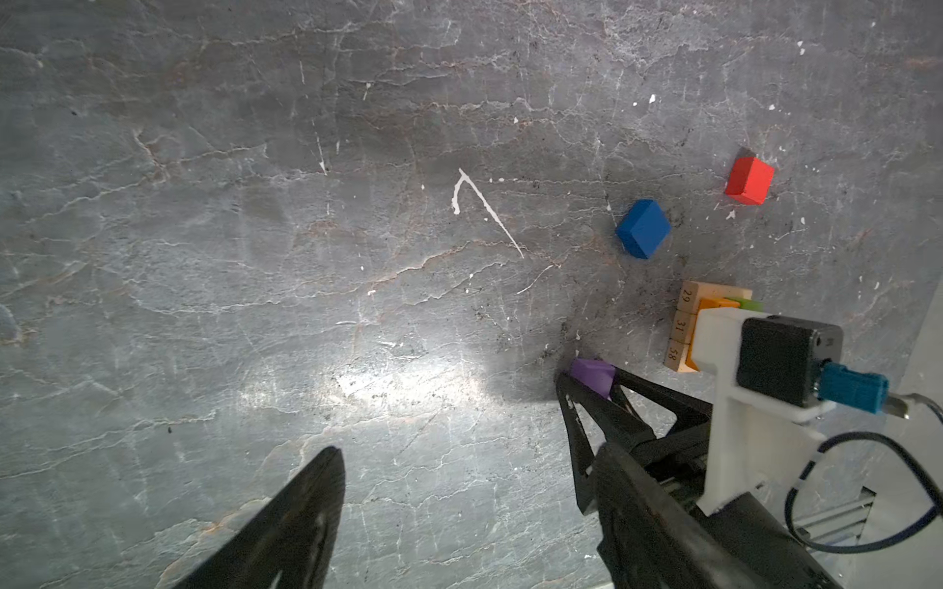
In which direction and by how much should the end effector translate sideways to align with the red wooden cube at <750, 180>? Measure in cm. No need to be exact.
23 to the right
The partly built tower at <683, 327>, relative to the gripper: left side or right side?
right
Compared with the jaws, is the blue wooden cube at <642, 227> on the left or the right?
right
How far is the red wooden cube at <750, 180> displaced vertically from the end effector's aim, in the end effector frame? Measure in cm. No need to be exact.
3 up
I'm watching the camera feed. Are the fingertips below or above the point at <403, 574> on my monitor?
above
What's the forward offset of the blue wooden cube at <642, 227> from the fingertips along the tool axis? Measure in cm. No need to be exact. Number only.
17
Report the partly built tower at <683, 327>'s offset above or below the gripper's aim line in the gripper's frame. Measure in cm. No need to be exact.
7 down
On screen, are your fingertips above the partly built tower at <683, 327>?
no
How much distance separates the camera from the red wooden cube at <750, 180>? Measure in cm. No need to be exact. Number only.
27
